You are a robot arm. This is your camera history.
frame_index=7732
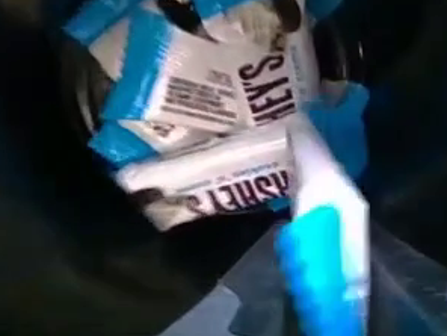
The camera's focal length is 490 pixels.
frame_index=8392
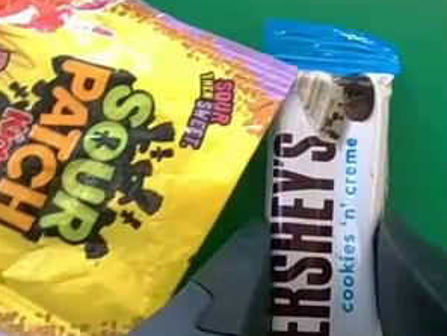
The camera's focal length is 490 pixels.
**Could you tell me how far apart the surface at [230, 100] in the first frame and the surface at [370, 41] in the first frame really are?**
5.0 cm

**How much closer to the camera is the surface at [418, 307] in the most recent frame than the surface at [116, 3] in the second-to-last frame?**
9.1 cm

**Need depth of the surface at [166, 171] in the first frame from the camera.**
16.4 cm

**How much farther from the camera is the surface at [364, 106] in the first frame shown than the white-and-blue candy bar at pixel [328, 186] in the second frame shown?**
7.2 cm

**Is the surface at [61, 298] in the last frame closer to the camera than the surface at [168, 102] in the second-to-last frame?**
Yes

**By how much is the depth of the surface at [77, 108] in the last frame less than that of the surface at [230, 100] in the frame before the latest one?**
6.1 cm

